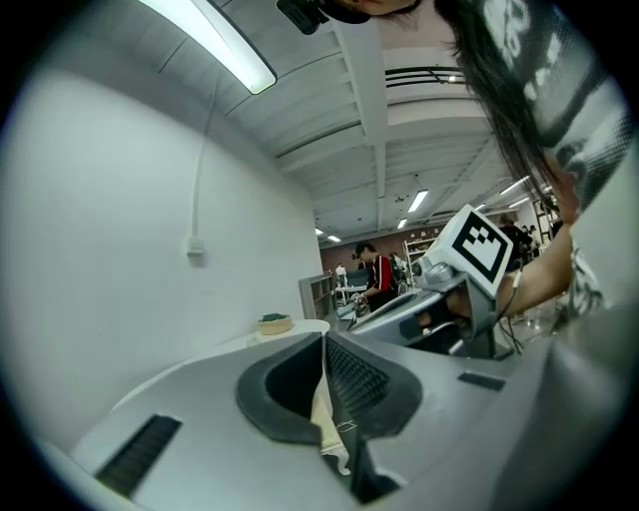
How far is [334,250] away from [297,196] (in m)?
3.343

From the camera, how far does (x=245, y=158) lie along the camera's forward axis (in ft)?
3.988

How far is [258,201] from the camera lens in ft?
4.347

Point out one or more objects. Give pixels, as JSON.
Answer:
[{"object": "person", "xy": [377, 278]}]

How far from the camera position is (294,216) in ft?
6.502

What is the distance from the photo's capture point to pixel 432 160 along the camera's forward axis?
2.093 meters

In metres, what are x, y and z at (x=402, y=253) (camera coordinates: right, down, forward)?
(2.970, -0.076, 5.074)

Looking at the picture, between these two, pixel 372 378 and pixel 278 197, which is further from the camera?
pixel 278 197

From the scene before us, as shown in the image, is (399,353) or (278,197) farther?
(278,197)

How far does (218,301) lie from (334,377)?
3.181 ft

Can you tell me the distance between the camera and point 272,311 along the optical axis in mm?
1226

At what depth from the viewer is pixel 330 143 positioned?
1.588 metres

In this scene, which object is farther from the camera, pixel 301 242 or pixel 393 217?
pixel 393 217

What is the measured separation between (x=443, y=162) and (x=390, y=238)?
3.342 metres

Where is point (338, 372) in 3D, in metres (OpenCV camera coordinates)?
(0.012, 0.079, 0.085)

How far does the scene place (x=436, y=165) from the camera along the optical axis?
222.6 cm

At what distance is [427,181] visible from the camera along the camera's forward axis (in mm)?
2830

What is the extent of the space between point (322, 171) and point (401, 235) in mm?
4149
